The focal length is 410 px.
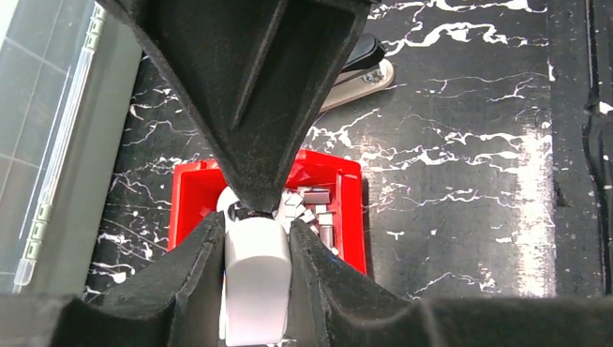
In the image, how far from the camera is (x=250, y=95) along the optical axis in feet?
0.418

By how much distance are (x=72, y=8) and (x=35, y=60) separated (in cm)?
8.2

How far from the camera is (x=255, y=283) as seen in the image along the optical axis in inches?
5.10

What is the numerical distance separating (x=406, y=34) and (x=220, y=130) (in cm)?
38.5

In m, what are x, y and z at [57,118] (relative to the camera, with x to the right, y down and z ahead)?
(-0.272, -0.060, 0.415)

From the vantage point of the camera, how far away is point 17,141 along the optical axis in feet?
1.233

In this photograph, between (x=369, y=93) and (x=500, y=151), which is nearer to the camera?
(x=500, y=151)

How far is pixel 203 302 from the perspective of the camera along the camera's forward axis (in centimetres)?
8.6

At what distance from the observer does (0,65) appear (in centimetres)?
36.1

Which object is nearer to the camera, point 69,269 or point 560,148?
point 560,148

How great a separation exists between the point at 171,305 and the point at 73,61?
1.524 ft

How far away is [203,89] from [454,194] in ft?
1.080

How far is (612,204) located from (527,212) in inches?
2.53

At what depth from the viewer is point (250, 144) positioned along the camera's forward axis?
13.7cm

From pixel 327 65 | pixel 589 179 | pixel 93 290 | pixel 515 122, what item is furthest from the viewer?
pixel 93 290

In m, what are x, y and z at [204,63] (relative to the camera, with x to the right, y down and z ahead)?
(-0.030, -0.033, 0.118)

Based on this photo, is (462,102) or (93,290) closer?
(462,102)

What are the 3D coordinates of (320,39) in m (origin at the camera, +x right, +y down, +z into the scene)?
(0.004, -0.040, 0.121)

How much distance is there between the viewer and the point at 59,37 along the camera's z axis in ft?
1.369

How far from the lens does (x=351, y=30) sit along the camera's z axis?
117 millimetres

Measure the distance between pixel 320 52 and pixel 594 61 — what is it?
1.291ft

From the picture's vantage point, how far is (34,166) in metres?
0.392

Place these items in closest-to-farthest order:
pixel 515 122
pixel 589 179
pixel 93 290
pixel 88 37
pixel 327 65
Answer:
1. pixel 327 65
2. pixel 589 179
3. pixel 515 122
4. pixel 88 37
5. pixel 93 290
